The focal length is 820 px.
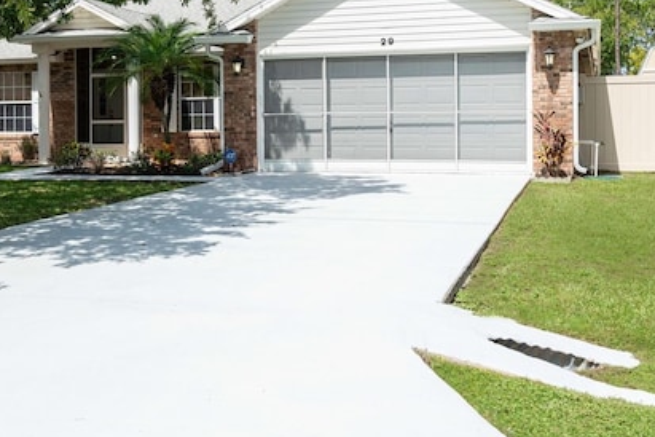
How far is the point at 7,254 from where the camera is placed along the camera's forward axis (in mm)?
7957

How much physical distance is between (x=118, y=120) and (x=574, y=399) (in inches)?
663

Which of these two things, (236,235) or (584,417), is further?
(236,235)

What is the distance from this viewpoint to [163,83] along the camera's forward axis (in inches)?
684

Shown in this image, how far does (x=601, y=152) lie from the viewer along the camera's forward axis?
17.2 m

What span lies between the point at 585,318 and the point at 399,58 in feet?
37.2

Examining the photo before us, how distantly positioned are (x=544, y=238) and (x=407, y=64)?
815 cm

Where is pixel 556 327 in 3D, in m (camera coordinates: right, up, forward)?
(1.52, -0.72, 5.52)

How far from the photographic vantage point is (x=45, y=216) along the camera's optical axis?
10660 mm

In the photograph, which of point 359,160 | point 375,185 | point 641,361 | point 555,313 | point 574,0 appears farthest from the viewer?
point 574,0

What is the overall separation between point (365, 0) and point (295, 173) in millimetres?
3734

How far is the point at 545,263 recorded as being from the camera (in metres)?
7.53

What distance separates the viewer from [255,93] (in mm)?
17075

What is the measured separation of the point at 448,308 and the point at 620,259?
280 centimetres

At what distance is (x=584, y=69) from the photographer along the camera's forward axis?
1891cm

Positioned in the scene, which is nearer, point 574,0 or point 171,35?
point 171,35

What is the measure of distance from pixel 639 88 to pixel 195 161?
9.20m

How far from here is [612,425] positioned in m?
3.79

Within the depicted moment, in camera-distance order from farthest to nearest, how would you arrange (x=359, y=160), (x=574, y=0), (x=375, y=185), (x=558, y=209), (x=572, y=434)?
(x=574, y=0) → (x=359, y=160) → (x=375, y=185) → (x=558, y=209) → (x=572, y=434)

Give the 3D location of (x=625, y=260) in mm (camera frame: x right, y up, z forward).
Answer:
(2749, -387, 7667)

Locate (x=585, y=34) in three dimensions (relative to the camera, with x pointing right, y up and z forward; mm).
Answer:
(4902, 3501, 15647)

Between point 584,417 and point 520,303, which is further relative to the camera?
point 520,303

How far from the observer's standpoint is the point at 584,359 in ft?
16.2
